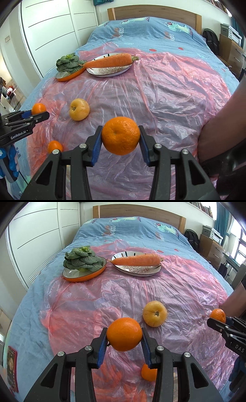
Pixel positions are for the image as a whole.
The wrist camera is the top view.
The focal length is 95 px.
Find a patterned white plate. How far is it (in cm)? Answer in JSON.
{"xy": [107, 72], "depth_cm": 31.3}
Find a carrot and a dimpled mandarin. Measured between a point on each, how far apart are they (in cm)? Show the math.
Carrot: at (109, 61), depth ≈ 31.8 cm
Dimpled mandarin: at (120, 136), depth ≈ 9.1 cm
Offset in the image plane ≈ 18.8 cm
Depth offset = 31.8 - 9.1 = 22.7 cm
Total distance = √(offset in the image plane² + depth offset²) = √(18.8² + 22.7²) = 29.5 cm
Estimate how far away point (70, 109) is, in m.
0.201
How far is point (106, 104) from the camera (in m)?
0.223
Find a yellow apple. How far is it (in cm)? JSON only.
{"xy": [79, 109], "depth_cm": 19.5}
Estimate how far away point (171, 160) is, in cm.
6.1
